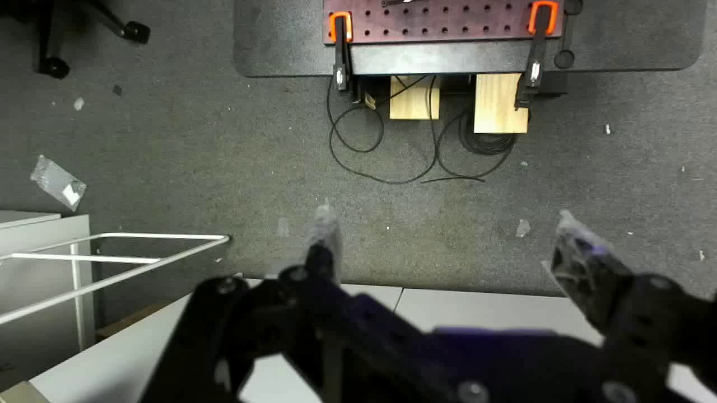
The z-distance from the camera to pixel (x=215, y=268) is 1.447 m.
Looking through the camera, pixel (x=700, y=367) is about 0.114 m away.
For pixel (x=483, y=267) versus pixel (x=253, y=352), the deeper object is pixel (x=483, y=267).
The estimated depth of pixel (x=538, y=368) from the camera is 0.085 m.
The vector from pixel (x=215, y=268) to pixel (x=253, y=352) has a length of 1.434 m.
